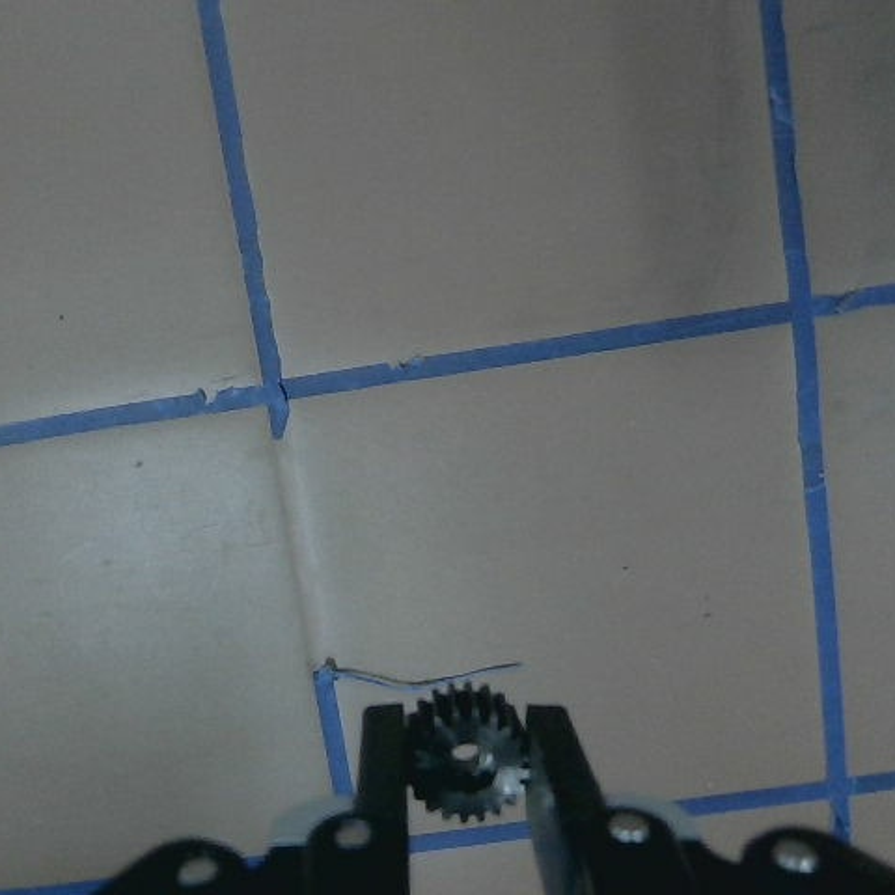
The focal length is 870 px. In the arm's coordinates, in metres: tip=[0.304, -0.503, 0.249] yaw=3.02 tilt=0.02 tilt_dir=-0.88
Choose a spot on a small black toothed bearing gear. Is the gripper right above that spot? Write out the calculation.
Small black toothed bearing gear: pixel (465, 735)
Going straight down, the gripper lands at: (464, 759)
Error right in the picture: about 0.000 m
Error up in the picture: about 0.010 m
Picture right, in the arm's axes = (cos(yaw), sin(yaw)) = (cos(3.02), sin(3.02)) = (-0.993, 0.121)
Picture up, in the arm's axes = (-sin(yaw), cos(yaw)) = (-0.121, -0.993)
Move = error right * picture right + error up * picture up = 0.000 * (-0.993, 0.121) + 0.010 * (-0.121, -0.993) = (-0.001, -0.010) m
Target = tip + move = (0.304, -0.503) + (-0.001, -0.010) = (0.303, -0.513) m
Length of the move = sqrt((-0.001)^2 + (-0.010)^2) = 0.010 m
Lined up (within 0.02 m)? 0.010 < 0.02, so yes
